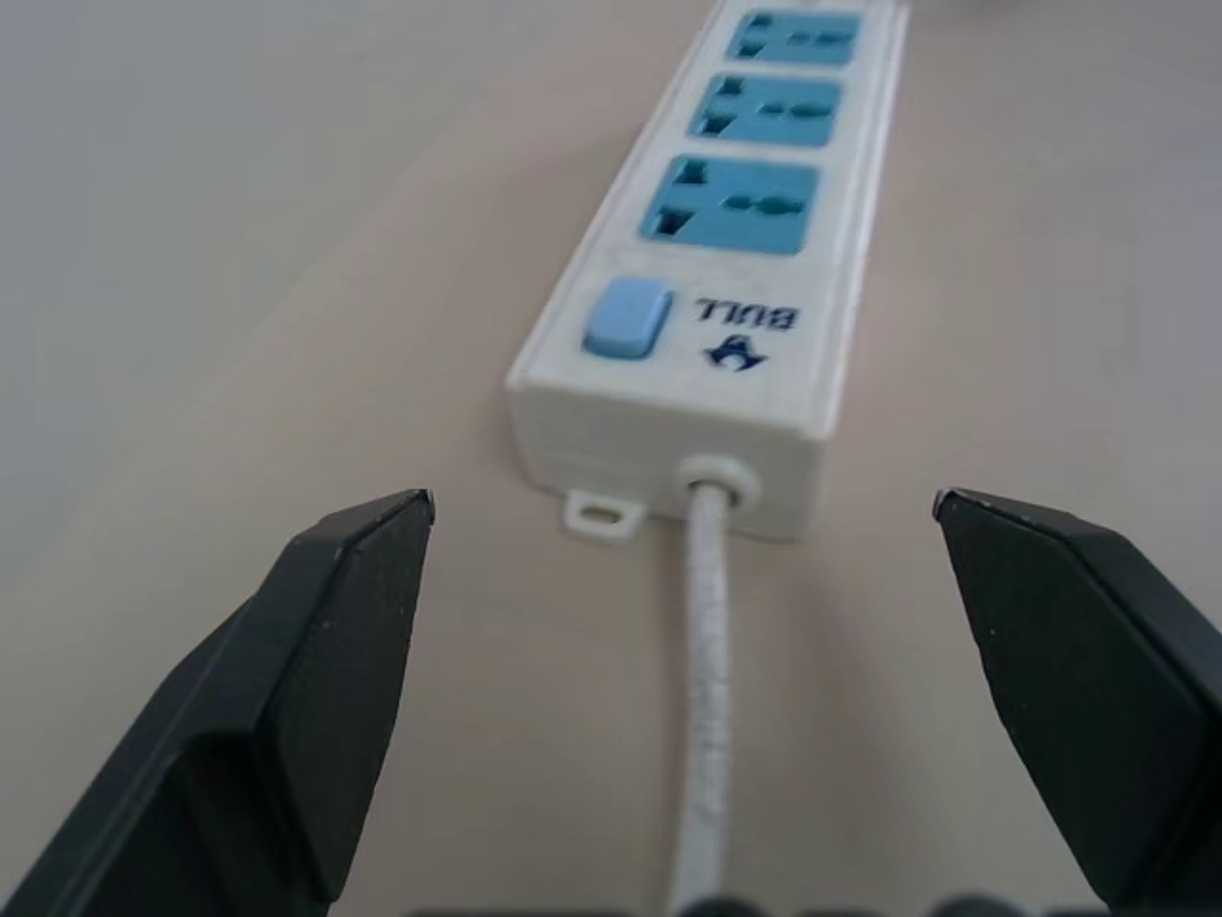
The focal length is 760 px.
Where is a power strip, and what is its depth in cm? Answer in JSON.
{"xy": [680, 362], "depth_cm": 12.5}
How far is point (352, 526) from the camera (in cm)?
8.1
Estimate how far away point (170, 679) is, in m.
0.061
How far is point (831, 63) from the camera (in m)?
0.170
